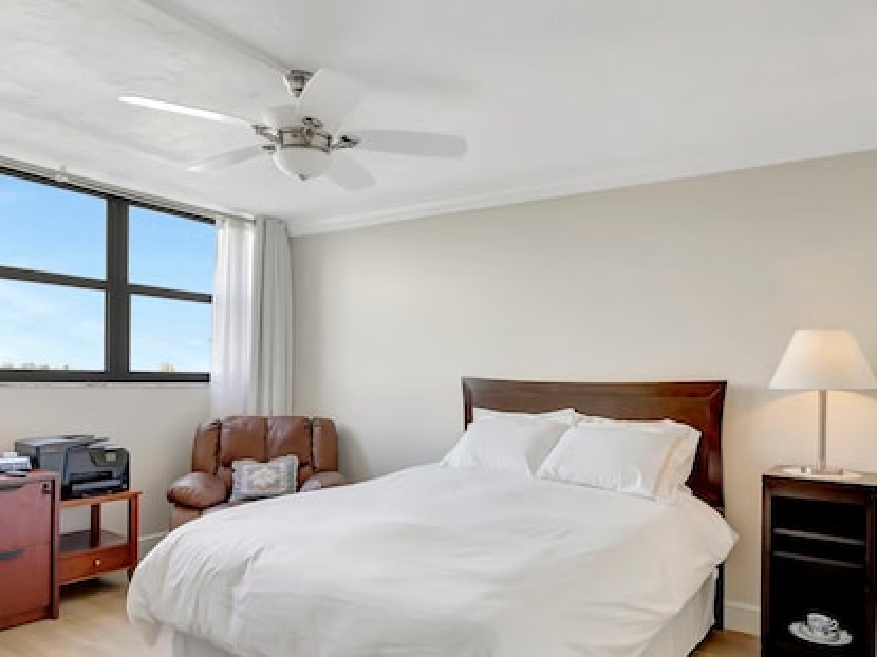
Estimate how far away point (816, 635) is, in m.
2.84
